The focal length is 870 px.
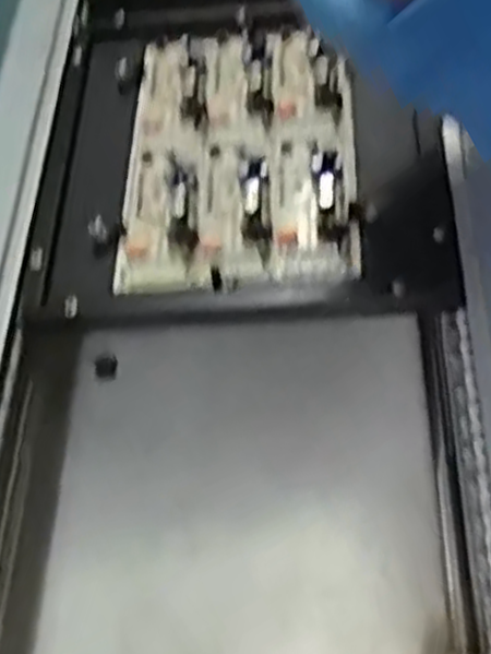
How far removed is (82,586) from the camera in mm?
511

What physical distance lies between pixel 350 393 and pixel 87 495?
18.1 cm

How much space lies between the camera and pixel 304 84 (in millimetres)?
579

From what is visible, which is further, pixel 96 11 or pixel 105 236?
pixel 96 11

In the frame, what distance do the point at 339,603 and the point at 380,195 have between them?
0.231 m

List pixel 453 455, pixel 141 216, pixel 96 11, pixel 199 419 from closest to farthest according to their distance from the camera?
pixel 453 455
pixel 141 216
pixel 199 419
pixel 96 11

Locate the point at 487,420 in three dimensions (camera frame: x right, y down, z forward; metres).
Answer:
(0.114, 0.044, 0.406)

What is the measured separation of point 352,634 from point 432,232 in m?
0.224

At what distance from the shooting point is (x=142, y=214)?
0.519 metres

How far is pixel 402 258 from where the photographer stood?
465 mm

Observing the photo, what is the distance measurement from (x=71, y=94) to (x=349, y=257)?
23.9 centimetres

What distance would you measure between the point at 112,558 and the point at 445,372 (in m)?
0.229

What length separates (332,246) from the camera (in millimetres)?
477

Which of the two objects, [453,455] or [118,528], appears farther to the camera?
[118,528]

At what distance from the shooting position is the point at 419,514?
0.506 m

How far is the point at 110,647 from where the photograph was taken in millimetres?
485

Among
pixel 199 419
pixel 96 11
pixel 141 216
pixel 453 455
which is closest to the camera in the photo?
pixel 453 455

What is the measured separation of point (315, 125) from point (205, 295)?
0.146 meters

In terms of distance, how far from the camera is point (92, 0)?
2.119ft

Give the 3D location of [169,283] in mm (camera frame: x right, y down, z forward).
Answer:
(-42, -24, 487)

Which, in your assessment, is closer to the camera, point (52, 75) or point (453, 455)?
point (453, 455)

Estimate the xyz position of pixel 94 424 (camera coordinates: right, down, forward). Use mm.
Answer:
(-100, 65, 573)

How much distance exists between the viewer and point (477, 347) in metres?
0.436
